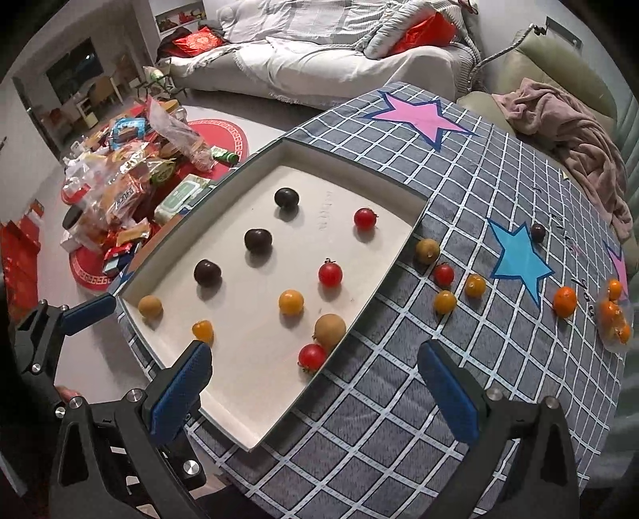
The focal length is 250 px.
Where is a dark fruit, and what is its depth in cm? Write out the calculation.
Position in the image: (258, 240)
Endpoints: (244, 241), (272, 241)
Apparent size = 272 − 244 = 28 px
Actual size ≈ 2.7 cm
Depth = focal length × actual size / apparent size = 250 × 2.7 / 28 = 24.1 cm
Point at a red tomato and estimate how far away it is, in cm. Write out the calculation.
Position in the image: (329, 274)
Endpoints: (320, 267), (340, 282)
Apparent size = √((340 − 320)² + (282 − 267)²) = 25 px
Actual size ≈ 2.2 cm
Depth = focal length × actual size / apparent size = 250 × 2.2 / 25 = 22.0 cm
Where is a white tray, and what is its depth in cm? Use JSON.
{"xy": [258, 381], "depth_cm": 19.4}
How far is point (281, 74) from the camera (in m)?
0.999
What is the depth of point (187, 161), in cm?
62.6
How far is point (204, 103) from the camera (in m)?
1.673
